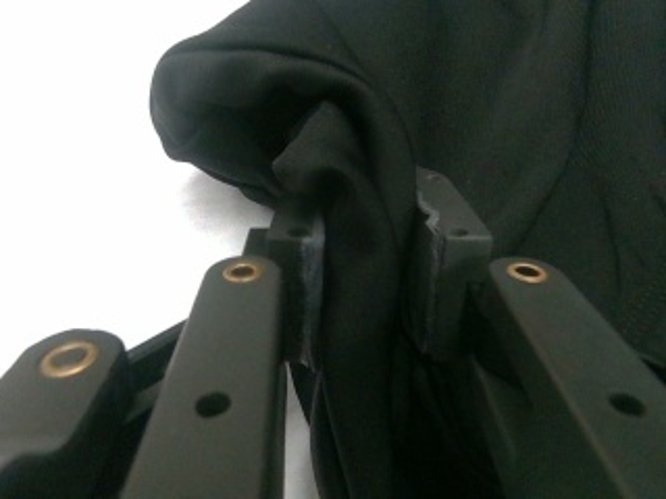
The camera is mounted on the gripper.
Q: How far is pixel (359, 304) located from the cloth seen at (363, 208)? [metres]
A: 0.019 metres.
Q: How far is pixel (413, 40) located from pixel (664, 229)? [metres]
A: 0.122 metres.
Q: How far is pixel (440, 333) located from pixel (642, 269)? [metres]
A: 0.125 metres.
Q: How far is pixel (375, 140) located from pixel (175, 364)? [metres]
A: 0.060 metres.
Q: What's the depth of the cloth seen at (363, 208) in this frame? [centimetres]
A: 9.1 centimetres.
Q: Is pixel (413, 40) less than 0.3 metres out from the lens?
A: Yes.
